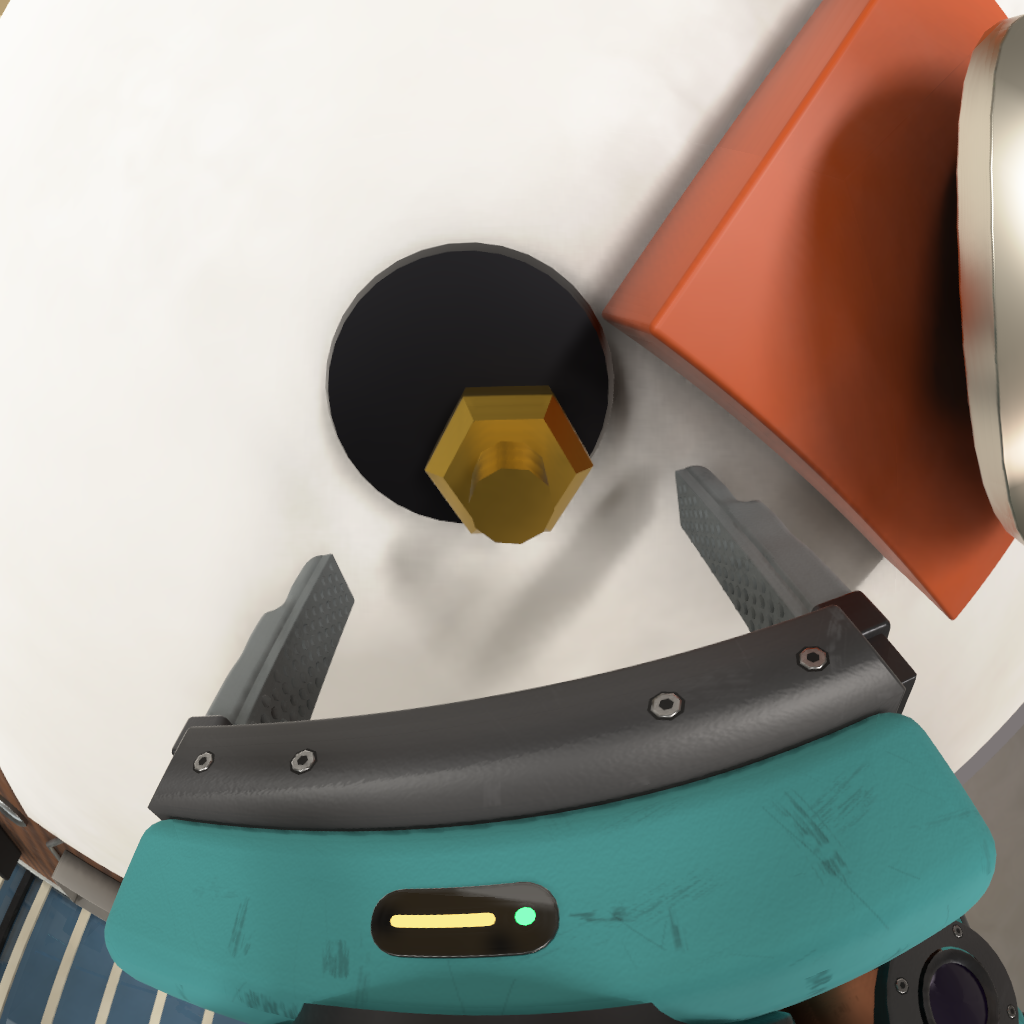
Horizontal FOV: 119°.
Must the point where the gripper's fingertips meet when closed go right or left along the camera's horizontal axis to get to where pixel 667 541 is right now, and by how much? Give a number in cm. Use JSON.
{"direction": "right", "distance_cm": 6.2}

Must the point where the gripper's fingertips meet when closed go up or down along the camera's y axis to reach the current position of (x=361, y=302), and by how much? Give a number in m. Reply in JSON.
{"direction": "up", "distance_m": 0.068}

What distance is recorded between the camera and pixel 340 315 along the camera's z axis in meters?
0.142

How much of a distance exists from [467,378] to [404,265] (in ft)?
0.124

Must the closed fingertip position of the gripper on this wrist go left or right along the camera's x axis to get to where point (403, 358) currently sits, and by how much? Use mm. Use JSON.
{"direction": "left", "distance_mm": 29}

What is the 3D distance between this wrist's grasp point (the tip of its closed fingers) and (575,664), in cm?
8.6

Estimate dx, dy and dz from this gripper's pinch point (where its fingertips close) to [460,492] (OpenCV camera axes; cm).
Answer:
(-1.2, -1.4, -1.9)

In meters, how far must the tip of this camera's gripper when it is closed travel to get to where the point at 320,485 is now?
0.071

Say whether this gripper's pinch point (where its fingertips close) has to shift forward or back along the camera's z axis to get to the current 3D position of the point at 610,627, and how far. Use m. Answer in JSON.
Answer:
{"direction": "forward", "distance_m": 0.046}

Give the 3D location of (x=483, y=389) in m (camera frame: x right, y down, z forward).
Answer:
(-0.008, -0.035, 0.135)

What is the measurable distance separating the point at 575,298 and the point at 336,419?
0.079 meters

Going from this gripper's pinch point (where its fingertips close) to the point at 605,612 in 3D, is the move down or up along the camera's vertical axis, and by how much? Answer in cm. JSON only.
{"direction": "down", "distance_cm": 3.2}

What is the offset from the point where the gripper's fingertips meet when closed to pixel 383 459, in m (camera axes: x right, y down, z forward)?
(-0.037, -0.025, -0.005)

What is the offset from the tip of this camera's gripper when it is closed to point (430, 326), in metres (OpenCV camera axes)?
(-0.021, -0.061, -0.022)

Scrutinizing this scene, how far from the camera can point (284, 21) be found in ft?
0.303

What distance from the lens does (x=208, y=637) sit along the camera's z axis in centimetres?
20.0

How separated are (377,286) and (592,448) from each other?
0.262 feet

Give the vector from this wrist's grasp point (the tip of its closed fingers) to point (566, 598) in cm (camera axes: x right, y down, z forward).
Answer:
(2.4, 2.5, 3.9)

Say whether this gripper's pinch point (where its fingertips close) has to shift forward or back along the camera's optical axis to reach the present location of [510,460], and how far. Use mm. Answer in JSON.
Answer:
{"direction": "back", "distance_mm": 38}

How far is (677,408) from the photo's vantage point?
15.9cm
